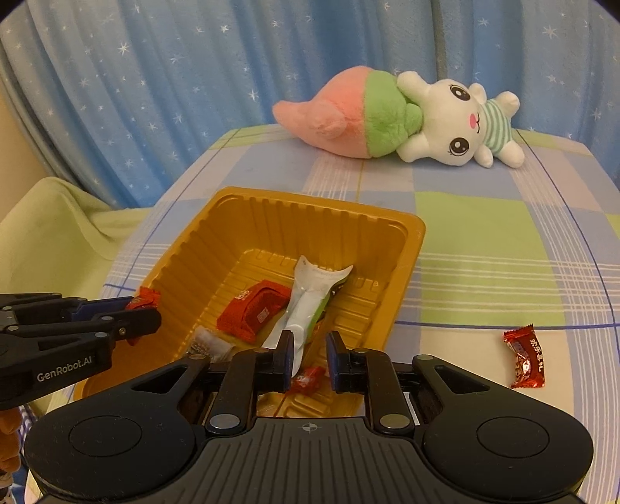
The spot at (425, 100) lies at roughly 304mm from the camera.
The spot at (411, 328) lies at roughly 229mm from the camera.
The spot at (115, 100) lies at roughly 666mm from the camera.
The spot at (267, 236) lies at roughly 299mm from the camera.
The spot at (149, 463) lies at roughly 39mm from the camera.
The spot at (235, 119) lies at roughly 635mm from the camera.
